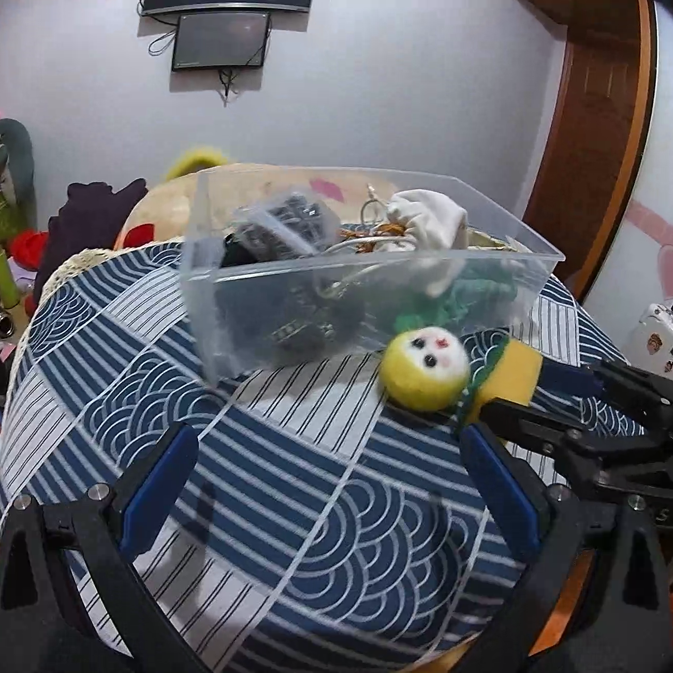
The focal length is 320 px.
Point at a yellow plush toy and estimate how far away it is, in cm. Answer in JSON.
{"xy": [425, 367], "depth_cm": 14.9}
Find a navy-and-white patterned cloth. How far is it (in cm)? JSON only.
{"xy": [330, 533], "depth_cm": 11.9}
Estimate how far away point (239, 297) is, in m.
0.133
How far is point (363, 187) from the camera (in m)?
0.276
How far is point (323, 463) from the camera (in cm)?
14.4
